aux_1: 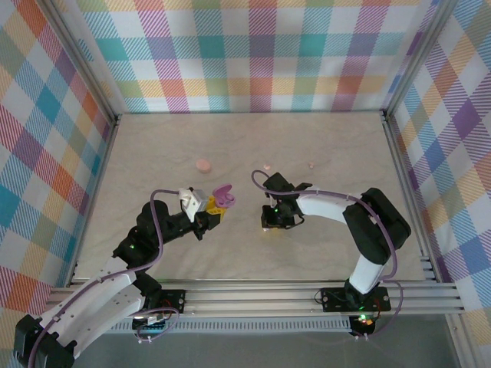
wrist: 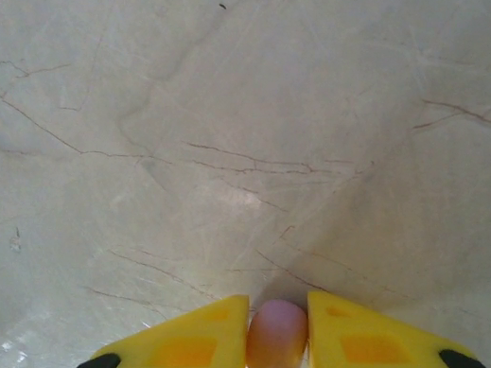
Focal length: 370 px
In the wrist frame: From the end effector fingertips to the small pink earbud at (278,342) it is 10 mm.
